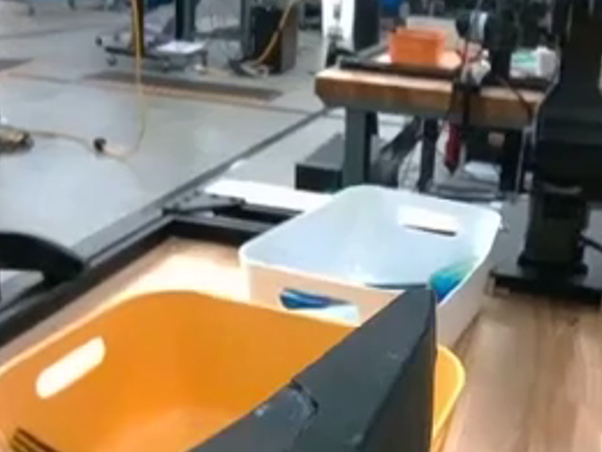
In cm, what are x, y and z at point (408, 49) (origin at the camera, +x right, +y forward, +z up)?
(28.1, 194.3, 46.1)

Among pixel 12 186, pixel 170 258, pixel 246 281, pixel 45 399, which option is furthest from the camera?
pixel 12 186

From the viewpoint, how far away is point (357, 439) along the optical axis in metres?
0.064

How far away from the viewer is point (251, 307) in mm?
452

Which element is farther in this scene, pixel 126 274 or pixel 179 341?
pixel 126 274

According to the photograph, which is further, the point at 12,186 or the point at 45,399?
the point at 12,186

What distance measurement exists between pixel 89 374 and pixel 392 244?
279 millimetres

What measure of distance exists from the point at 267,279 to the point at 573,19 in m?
0.259

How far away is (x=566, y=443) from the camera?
45.3 centimetres

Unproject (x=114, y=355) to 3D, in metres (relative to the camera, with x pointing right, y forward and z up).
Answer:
(-0.100, 0.457, -0.072)

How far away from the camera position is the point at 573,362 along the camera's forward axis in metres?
0.543

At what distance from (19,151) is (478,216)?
3.742 m

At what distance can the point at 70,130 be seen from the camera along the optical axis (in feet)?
14.480

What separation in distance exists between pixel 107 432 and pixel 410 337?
0.392 meters

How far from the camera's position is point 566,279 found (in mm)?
639

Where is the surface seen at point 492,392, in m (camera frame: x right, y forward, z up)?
(0.131, 0.509, -0.116)

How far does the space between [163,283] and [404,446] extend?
0.603 meters

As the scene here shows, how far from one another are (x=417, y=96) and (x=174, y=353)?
134.4cm

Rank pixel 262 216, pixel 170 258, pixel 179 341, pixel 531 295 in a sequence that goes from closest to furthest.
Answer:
pixel 179 341, pixel 531 295, pixel 170 258, pixel 262 216

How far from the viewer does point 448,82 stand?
5.811 feet

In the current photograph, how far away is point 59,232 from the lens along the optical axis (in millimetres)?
3078

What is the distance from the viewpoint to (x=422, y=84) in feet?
5.719
